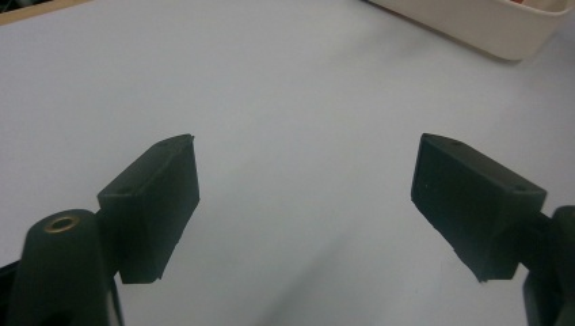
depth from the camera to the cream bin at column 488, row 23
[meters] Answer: 0.273
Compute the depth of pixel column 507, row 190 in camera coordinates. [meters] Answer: 0.068
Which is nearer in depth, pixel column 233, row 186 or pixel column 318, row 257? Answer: pixel column 318, row 257
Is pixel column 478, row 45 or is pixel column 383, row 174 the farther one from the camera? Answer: pixel column 478, row 45
